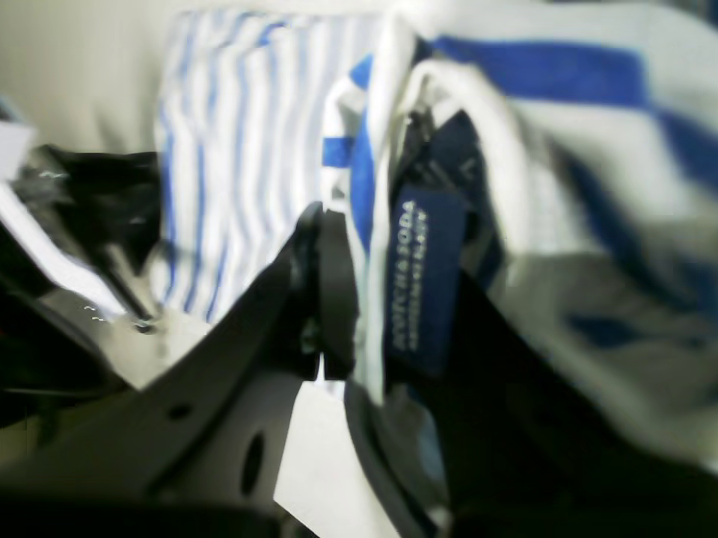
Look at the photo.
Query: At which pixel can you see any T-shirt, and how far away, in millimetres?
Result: (243, 149), 276 mm
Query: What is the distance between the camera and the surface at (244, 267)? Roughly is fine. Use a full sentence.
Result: The z-distance from the camera to the surface at (244, 267) is 290 mm.
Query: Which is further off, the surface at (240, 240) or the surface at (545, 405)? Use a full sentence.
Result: In terms of distance to the camera, between the surface at (240, 240) and the surface at (545, 405) the larger belongs to the surface at (240, 240).
